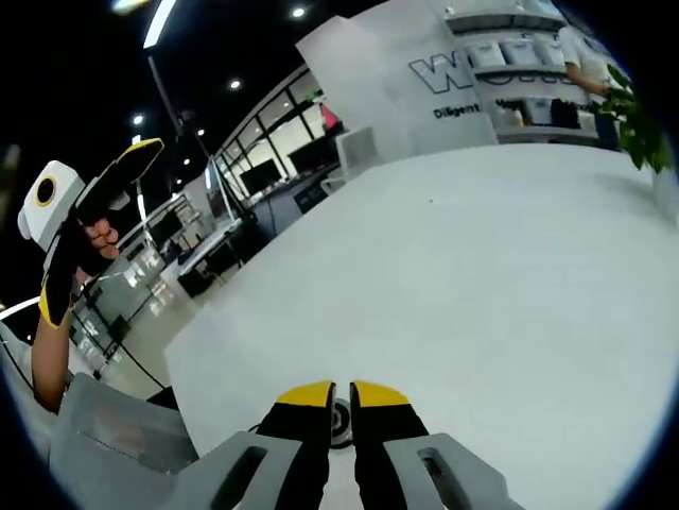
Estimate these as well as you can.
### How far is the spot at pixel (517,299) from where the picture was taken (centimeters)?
17.5 cm

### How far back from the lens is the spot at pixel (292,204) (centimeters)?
208.4 cm

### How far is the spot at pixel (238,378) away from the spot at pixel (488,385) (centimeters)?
28.4 cm

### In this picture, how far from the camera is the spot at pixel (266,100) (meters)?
2.867 m

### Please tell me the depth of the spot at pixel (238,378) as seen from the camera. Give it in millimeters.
251 mm

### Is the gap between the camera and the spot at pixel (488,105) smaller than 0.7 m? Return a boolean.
false

